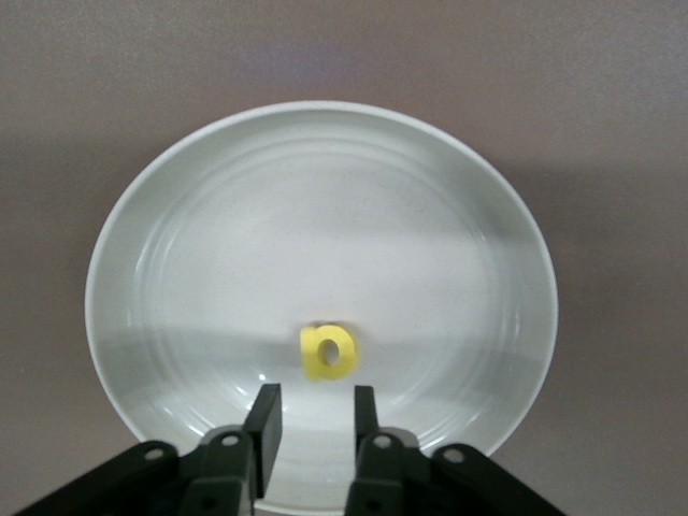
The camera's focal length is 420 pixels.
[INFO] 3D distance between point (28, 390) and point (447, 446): 218 mm.
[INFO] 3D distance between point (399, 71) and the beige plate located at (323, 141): 41 mm.
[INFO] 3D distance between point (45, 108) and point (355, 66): 126 mm.
